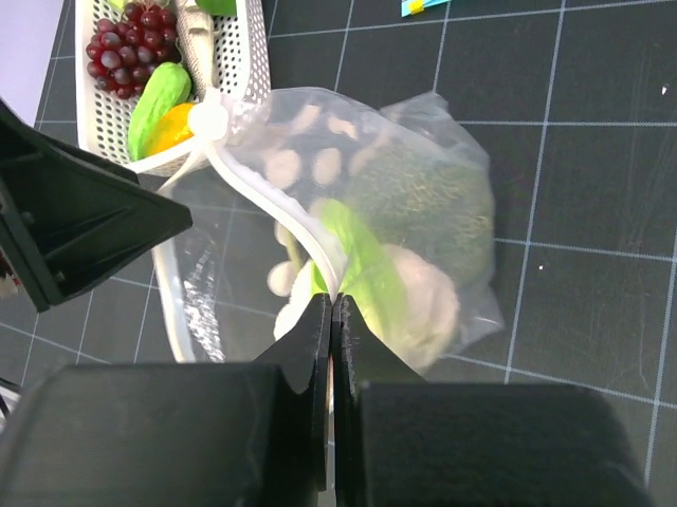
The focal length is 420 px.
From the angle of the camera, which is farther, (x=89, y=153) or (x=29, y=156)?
(x=89, y=153)

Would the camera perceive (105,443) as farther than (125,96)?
No

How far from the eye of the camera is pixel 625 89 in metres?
0.343

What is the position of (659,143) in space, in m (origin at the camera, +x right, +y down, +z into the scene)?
(0.256, -0.088, 0.328)

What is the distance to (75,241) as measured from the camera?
180 millimetres

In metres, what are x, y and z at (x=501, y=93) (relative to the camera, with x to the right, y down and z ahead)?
(0.150, -0.148, 0.382)

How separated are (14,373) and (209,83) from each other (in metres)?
0.505

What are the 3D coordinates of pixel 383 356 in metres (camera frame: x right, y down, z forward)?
(0.009, 0.022, 0.089)

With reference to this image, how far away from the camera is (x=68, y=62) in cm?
64.9

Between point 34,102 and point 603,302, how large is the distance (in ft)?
2.783

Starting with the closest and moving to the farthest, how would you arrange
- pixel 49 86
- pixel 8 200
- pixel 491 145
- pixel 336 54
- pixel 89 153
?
pixel 8 200, pixel 89 153, pixel 491 145, pixel 336 54, pixel 49 86

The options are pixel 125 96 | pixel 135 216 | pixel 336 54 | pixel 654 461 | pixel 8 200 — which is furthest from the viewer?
pixel 125 96

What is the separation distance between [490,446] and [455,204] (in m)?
0.355

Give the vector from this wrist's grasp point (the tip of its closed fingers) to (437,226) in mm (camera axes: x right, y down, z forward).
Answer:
(87, -41, 209)

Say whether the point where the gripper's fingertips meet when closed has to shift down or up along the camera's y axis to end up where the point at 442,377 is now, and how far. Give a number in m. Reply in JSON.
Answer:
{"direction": "down", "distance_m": 0.094}

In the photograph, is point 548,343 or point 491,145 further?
point 491,145

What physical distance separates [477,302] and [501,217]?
0.260ft

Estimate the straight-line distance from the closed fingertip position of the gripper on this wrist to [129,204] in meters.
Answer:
0.118

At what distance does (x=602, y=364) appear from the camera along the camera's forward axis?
32.3 centimetres

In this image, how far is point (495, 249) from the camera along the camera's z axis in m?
0.366

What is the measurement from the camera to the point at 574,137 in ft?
1.157

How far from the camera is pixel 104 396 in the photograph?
32mm

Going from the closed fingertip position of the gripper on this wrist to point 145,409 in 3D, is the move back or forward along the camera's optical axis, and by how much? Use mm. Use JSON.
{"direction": "back", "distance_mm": 118}

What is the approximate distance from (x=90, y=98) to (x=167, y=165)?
0.520 ft

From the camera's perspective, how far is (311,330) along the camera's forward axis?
0.105 m

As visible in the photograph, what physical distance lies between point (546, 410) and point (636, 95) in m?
0.408

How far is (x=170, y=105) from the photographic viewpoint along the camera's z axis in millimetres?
493
